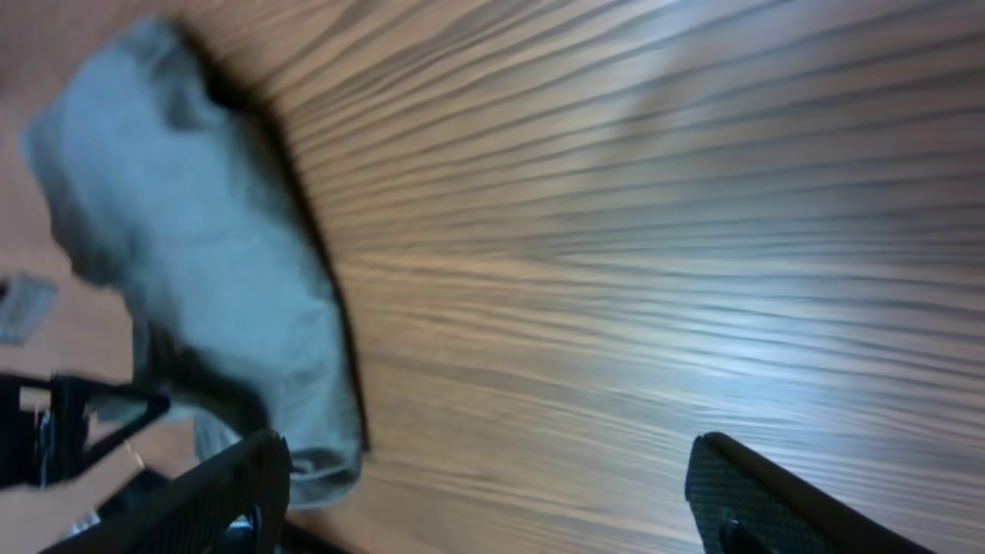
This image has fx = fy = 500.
Can you tell how far the grey cloth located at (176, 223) is from the camera? I need it in mm.
About 328 mm.
Does the grey cloth lie on the left-hand or right-hand side of the gripper?
Left.
